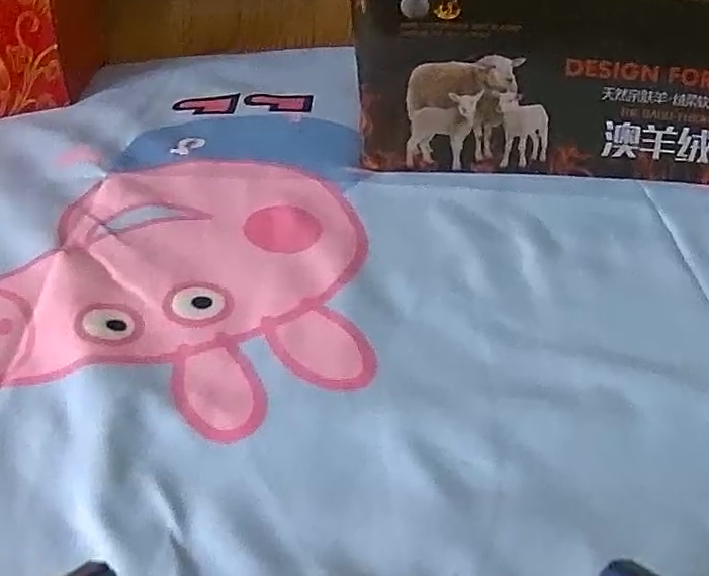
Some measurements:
point x=56, y=125 observed depth - 0.39 m
measured depth of point x=656, y=129 - 0.29 m
more distant of point x=32, y=42 / point x=308, y=421 - point x=32, y=42
estimated depth of point x=58, y=63 - 0.42 m
point x=628, y=254 depth value - 0.26 m
point x=656, y=57 depth value - 0.28 m
